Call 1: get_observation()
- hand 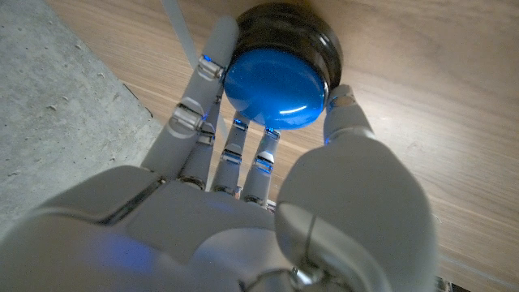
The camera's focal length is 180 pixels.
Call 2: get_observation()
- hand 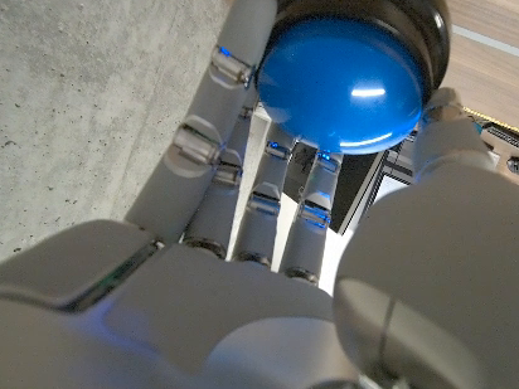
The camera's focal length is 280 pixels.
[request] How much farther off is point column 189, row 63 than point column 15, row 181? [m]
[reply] 0.242 m
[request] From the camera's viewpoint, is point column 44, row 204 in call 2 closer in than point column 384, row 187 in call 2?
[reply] yes
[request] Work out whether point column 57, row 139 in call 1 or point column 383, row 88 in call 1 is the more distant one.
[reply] point column 57, row 139 in call 1
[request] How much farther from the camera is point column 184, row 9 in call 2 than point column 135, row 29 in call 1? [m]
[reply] 0.397 m
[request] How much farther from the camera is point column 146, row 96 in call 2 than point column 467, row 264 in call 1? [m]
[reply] 0.207 m
